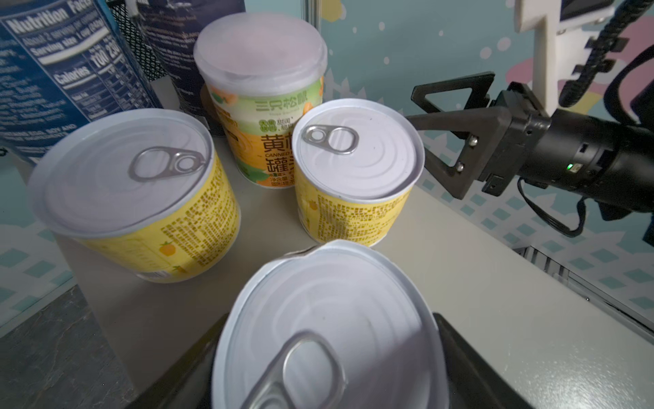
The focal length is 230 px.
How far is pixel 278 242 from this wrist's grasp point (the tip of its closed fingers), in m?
0.078

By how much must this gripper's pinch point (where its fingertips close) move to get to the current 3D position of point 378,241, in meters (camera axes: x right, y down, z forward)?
(0.034, -0.022, 0.066)

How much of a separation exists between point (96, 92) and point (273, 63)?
0.096 m

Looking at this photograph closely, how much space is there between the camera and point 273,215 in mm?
171

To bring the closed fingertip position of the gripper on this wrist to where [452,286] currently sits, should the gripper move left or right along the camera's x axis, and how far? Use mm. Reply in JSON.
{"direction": "right", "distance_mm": 81}

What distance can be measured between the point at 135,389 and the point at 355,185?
146mm

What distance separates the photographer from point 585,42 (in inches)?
5.99

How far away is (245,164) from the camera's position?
0.553 ft

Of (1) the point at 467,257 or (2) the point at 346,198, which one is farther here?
(1) the point at 467,257

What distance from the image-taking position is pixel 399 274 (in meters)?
0.089

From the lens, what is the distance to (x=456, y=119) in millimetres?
167

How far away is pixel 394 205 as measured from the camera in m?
0.125

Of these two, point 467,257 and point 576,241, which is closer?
point 467,257

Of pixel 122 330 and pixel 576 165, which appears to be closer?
pixel 122 330

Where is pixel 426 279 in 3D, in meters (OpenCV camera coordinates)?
(0.063, 0.051, 0.153)

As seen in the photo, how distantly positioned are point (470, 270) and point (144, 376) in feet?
0.658

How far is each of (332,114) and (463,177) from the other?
0.113 m

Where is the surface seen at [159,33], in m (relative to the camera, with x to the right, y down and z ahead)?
(-0.110, -0.097, 0.145)

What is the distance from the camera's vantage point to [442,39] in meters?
0.437

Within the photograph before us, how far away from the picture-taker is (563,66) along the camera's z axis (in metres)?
0.158

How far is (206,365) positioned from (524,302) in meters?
0.183

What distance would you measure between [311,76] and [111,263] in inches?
6.46

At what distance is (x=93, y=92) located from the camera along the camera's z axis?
121 mm

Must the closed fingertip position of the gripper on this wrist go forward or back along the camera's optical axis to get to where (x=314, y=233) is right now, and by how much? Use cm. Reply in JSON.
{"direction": "forward", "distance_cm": 6.0}

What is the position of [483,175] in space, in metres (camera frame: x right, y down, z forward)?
(0.120, -0.016, 0.180)

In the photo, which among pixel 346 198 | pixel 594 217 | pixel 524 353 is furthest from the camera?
pixel 594 217

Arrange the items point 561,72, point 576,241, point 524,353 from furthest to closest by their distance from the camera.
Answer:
point 576,241
point 561,72
point 524,353
